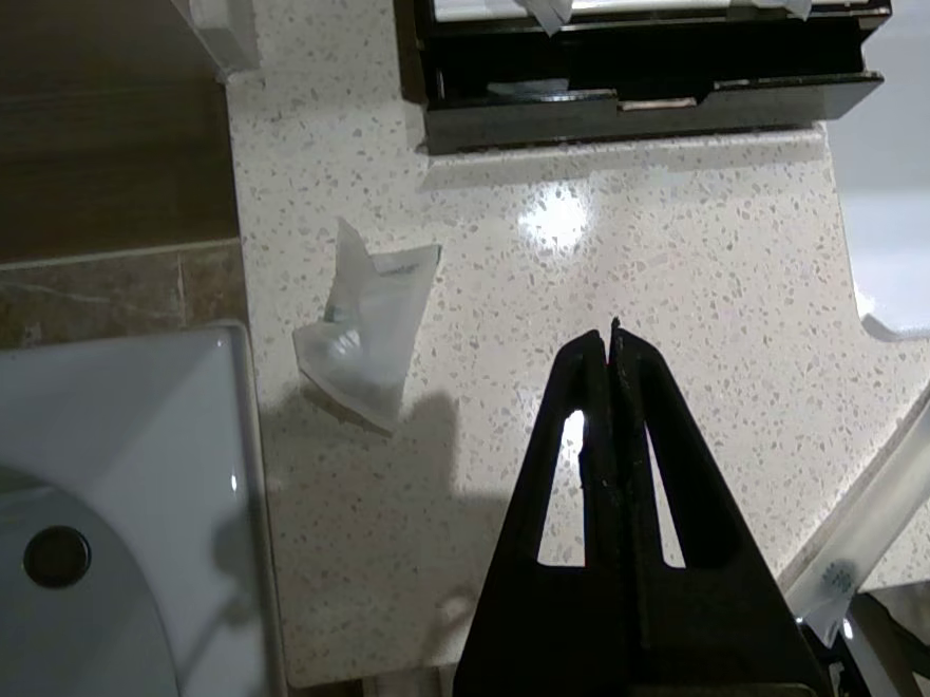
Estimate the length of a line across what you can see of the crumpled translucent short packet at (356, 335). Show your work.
Actual size: about 7.3 cm
Opposite edges: (338, 404), (378, 254)
Size in the image = sqrt((378 - 338)^2 + (404 - 254)^2) = 155 px
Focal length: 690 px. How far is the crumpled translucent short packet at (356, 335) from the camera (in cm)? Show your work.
Distance from the camera = focal length * actual size / size in the image = 690 * 7.3 / 155 = 32.5 cm
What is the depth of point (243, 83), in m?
0.345
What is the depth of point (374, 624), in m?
0.332
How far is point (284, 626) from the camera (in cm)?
32.8
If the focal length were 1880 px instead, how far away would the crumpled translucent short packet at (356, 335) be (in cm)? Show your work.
Distance from the camera = focal length * actual size / size in the image = 1880 * 7.3 / 155 = 88.5 cm
